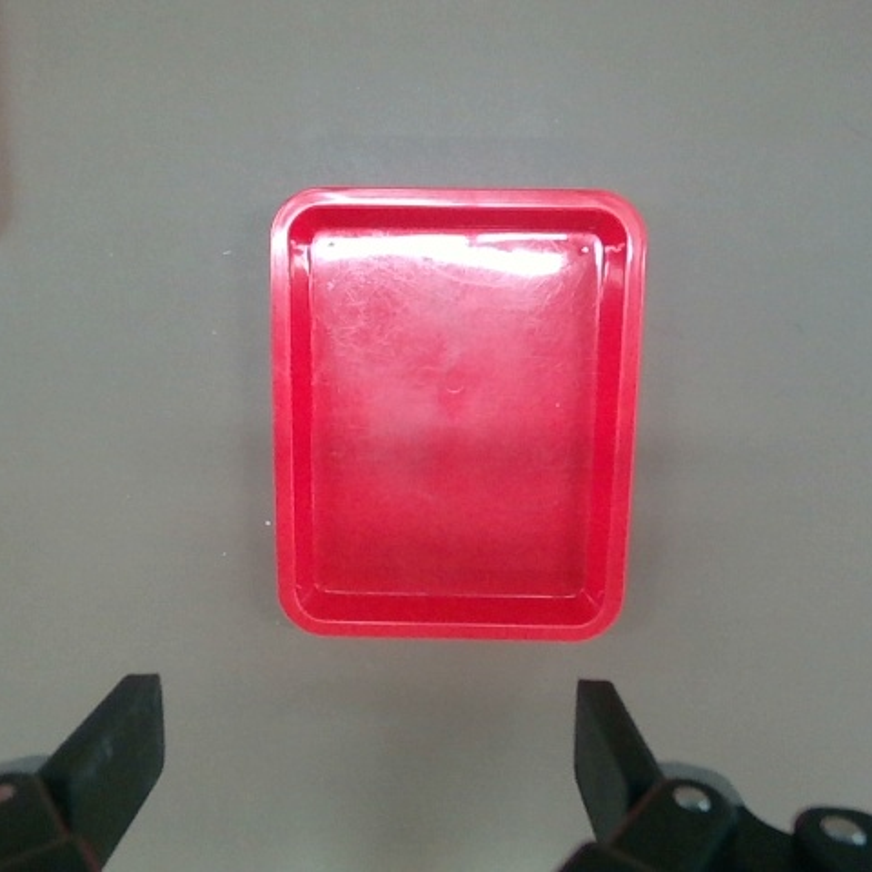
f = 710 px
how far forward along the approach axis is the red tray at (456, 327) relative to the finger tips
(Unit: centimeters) 38.1 cm.
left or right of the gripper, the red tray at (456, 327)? Right.
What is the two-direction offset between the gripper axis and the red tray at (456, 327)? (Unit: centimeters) Right by 4.0 cm / up by 10.0 cm.
